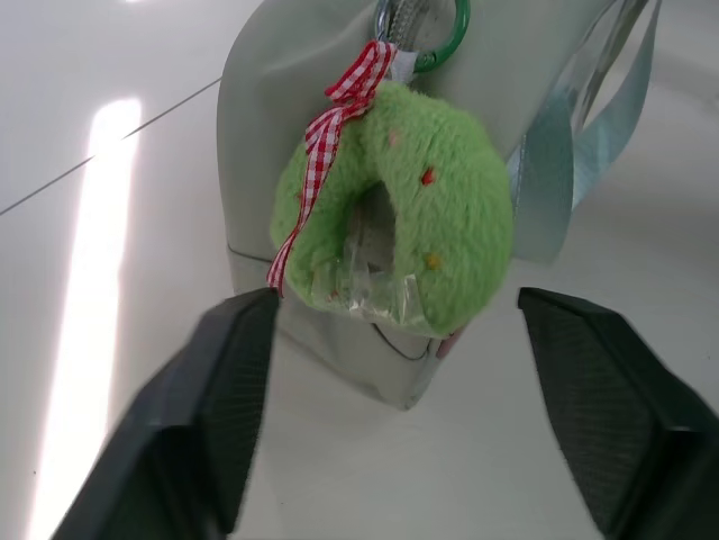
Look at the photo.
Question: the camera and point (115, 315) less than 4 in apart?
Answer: nope

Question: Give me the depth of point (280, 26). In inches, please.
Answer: 4.9

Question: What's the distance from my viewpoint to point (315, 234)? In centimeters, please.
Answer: 11.9

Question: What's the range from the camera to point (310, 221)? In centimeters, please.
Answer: 11.7

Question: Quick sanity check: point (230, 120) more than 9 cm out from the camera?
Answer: yep

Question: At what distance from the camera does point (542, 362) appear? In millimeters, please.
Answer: 97

